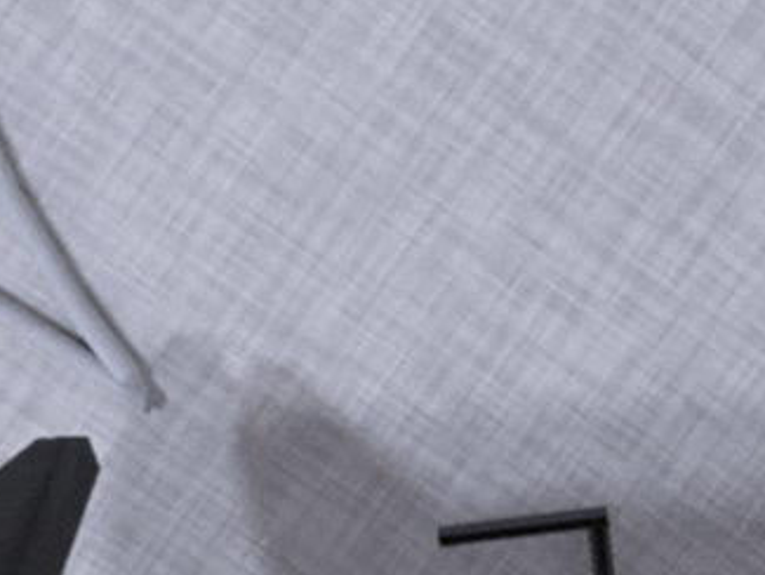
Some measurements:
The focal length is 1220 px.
> Is pixel x=373, y=550 left or right of the gripper, and by how much (cm)?
Left by 1.8 cm
> Measured only along the gripper's pointing direction, how far away from the fingertips is pixel x=373, y=550 (cm)?
1.1 cm
